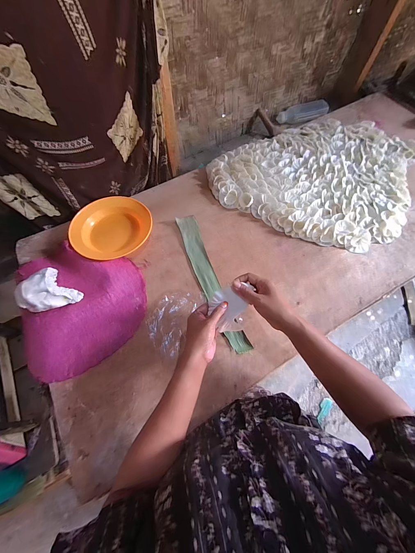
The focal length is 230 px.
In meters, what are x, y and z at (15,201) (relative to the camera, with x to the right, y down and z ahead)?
(-0.487, -0.191, 0.594)

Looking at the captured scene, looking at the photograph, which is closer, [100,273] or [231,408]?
[231,408]

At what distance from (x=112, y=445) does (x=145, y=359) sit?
163mm

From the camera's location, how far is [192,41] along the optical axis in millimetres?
666

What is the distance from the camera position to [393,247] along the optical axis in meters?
0.650

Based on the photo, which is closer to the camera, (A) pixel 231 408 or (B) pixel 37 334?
(A) pixel 231 408

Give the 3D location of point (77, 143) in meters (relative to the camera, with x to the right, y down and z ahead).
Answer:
(-0.320, -0.328, 0.575)

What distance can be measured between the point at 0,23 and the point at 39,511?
72.26 inches

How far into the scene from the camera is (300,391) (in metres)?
1.318

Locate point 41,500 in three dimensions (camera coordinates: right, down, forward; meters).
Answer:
(-0.833, 1.122, 1.173)

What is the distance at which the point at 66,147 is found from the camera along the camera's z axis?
57.0 cm

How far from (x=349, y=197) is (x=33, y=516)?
1961 millimetres

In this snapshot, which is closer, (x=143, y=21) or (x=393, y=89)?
(x=143, y=21)

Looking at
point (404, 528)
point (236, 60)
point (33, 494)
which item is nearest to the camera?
point (404, 528)

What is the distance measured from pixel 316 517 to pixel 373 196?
30.63 inches

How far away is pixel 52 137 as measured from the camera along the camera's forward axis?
0.540 m

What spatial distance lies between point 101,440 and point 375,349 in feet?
5.159

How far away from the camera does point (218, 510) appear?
0.226 meters

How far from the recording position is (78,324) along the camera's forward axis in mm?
557

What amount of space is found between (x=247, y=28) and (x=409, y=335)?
1759 mm

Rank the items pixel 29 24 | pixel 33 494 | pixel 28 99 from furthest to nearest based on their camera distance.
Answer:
pixel 33 494
pixel 28 99
pixel 29 24

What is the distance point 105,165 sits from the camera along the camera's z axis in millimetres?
661

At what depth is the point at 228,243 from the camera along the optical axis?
671 millimetres
